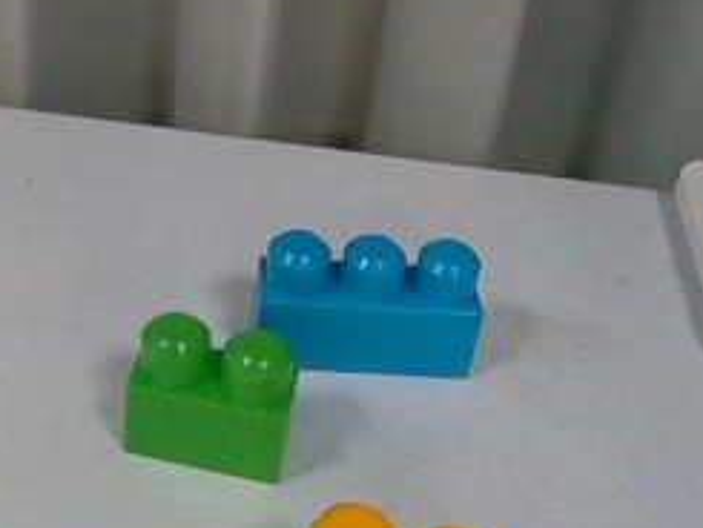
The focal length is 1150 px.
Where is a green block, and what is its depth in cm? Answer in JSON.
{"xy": [208, 406], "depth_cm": 43.4}
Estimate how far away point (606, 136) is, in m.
0.713
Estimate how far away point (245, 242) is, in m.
0.592
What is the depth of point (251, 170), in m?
0.657
